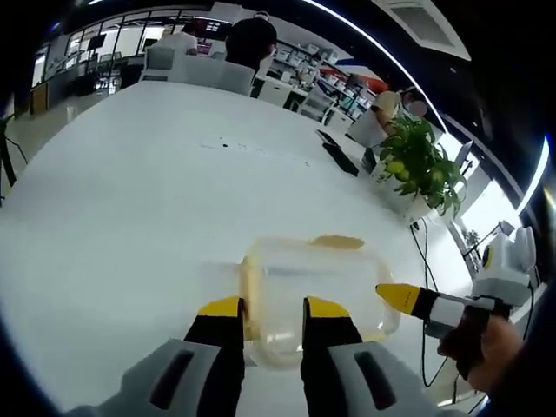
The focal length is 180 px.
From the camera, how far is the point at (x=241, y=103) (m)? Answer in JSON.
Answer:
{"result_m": 0.623}
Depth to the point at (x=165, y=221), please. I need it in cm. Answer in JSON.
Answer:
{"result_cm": 19.6}
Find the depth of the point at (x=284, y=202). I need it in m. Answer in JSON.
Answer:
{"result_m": 0.310}
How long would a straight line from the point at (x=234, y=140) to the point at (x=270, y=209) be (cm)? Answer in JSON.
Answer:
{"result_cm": 21.2}
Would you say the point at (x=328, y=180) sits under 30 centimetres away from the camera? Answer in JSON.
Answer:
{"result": false}
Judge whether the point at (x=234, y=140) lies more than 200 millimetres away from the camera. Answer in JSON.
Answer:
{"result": true}
